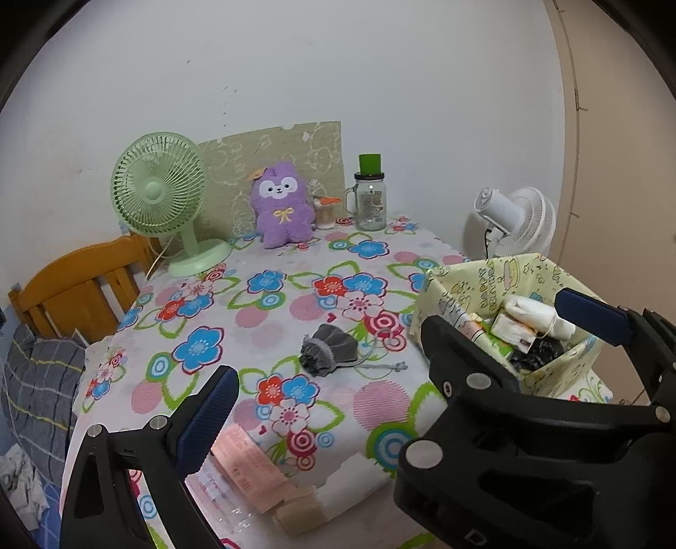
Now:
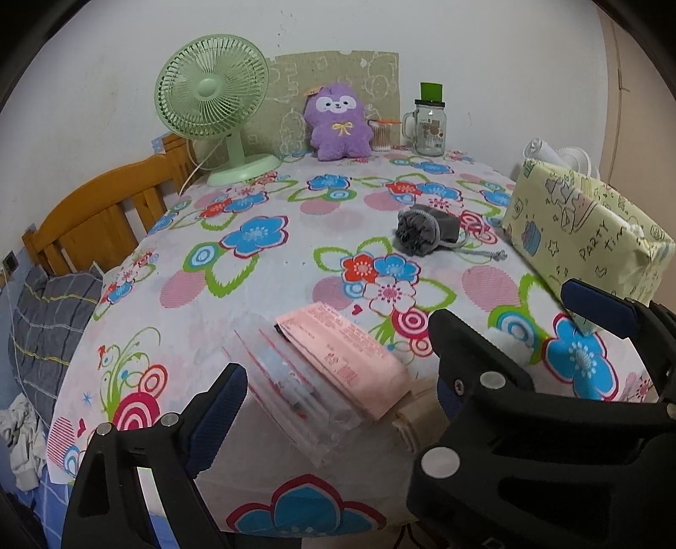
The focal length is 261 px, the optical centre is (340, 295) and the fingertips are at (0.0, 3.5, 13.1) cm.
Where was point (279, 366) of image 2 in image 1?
[203, 475]
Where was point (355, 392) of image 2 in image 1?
[248, 496]
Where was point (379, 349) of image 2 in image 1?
[269, 466]
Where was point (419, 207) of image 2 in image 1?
[323, 329]
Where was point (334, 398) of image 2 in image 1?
[235, 498]
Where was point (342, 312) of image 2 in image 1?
[252, 432]
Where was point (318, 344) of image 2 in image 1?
[228, 461]
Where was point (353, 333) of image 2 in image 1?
[254, 452]
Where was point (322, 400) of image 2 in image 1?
[228, 499]
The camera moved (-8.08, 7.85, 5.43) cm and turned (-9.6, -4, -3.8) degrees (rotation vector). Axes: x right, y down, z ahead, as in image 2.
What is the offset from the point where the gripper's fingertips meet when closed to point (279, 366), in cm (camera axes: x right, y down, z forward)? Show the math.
In image 1: (203, 475)
Lens distortion: too large to triangulate
Estimated depth ≈ 13.8 cm
Right of the camera ≈ -3.4 cm
Down from the camera ≈ 4.0 cm
From the fingertips = (right, down, depth) - fingertips = (-3.4, 4.0, 13.8) - (0.0, 3.5, 13.1) = (-3.4, 0.5, 0.7) cm
Between the fingers? maybe
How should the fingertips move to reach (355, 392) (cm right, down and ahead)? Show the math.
In image 1: (248, 496)
Lens distortion: too large to triangulate
Estimated depth ≈ 13.1 cm
Right of the camera ≈ 0.8 cm
Down from the camera ≈ 5.2 cm
From the fingertips = (right, down, depth) - fingertips = (0.8, 5.2, 13.1) - (0.0, 3.5, 13.1) = (0.8, 1.7, 0.0) cm
Between the fingers? maybe
